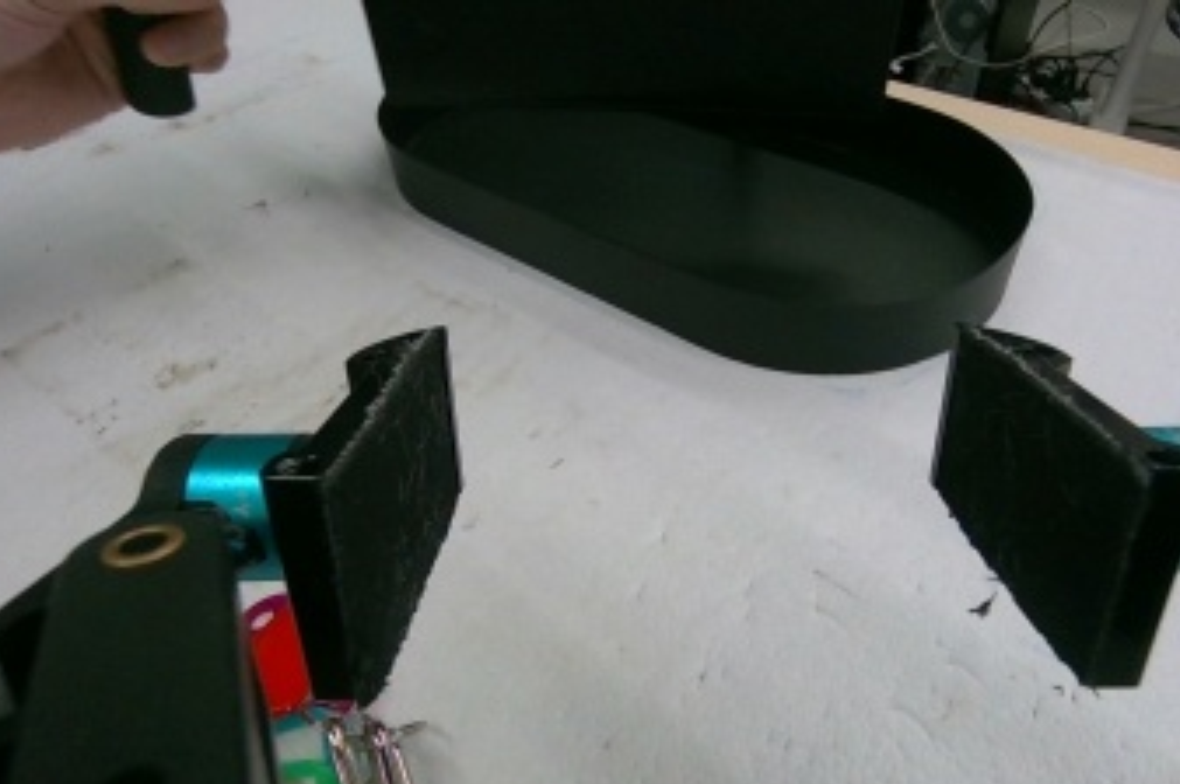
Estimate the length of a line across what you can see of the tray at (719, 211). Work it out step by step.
True span ≈ 25.3 cm
Opposite edges: (400, 187), (1027, 187)
Span in pixels = 1027 - 400 = 627 px
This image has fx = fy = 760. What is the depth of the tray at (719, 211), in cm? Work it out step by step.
Distance = focal length * true span / span in pixels = 760 * 25.3 / 627 = 30.7 cm
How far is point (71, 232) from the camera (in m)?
0.346
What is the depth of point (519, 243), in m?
0.302
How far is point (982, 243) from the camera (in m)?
0.299
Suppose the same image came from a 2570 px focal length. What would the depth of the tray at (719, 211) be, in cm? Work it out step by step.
Distance = focal length * true span / span in pixels = 2570 * 25.3 / 627 = 103.7 cm
